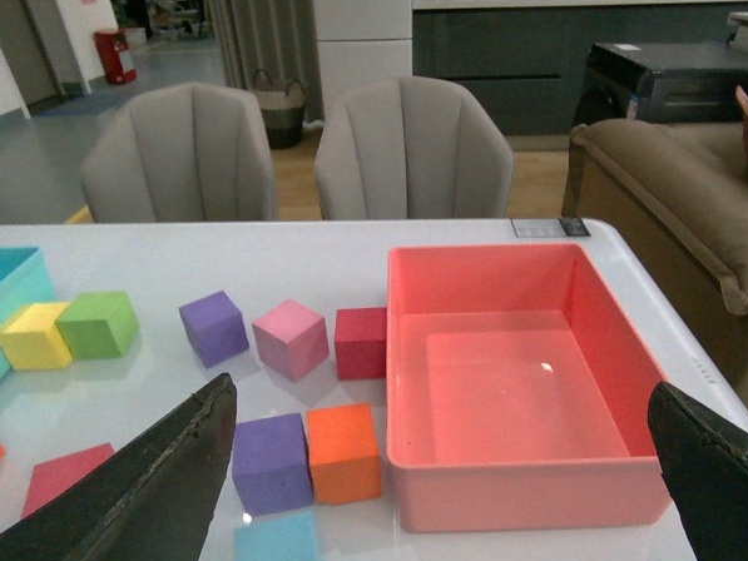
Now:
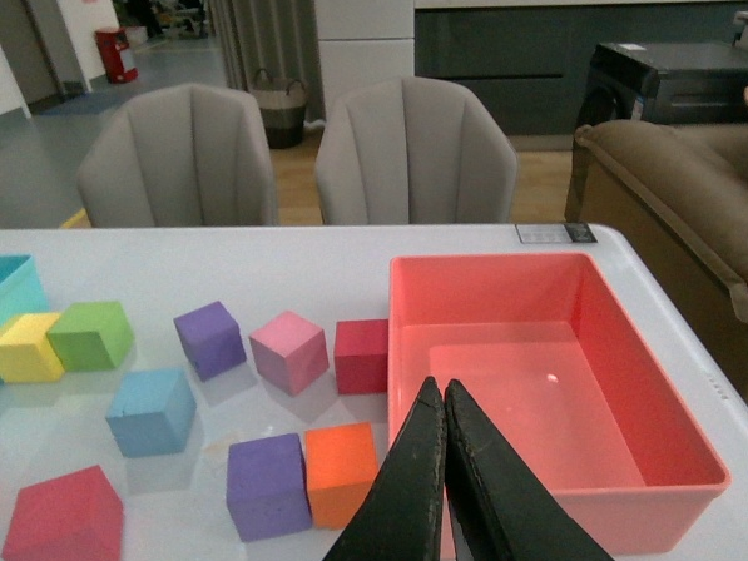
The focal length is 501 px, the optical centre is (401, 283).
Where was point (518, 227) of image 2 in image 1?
[513, 221]
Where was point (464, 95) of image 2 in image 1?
[461, 95]
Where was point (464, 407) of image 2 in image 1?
on the gripper
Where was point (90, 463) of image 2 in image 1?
[101, 442]
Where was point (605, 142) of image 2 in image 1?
[601, 140]
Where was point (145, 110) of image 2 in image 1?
[148, 109]
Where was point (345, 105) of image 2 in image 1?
[344, 104]
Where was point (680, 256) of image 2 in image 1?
[674, 251]
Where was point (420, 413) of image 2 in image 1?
on the gripper
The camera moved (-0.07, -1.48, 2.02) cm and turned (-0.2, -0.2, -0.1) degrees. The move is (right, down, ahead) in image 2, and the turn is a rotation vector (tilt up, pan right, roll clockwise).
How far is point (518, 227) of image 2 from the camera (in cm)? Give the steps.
Match in image 1: (513, 221)
Lens distortion: small
Corrected for the turn = (513, 221) rotated by (0.2, 0.2, 0.1) degrees = (515, 219)
Shift in y = 219 - 227 = -8 px, too small to triangulate
Depth by eye ~ 92.0 cm
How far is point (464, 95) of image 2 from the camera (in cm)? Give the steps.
Match in image 1: (461, 95)
Lens distortion: small
Corrected for the turn = (461, 95) rotated by (0.2, 0.2, 0.1) degrees = (463, 93)
Shift in y = 93 - 95 = -2 px, too small to triangulate
Depth by eye ~ 110.3 cm
